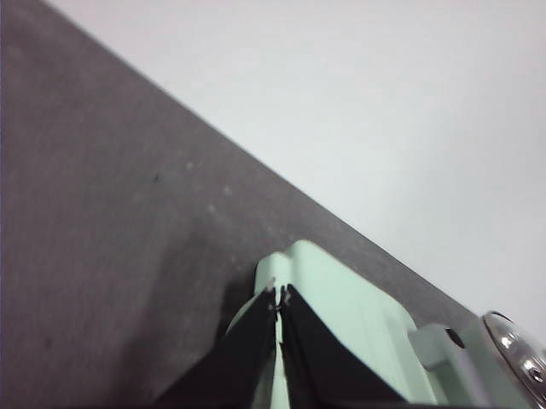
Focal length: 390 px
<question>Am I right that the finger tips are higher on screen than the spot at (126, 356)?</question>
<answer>Yes.</answer>
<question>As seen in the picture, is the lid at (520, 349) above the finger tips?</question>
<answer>No.</answer>
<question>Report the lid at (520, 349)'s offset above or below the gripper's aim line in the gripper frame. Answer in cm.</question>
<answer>18.2 cm down.</answer>
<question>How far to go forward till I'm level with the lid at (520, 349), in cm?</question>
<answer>Approx. 18.6 cm.</answer>
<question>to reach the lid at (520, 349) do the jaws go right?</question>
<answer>yes</answer>
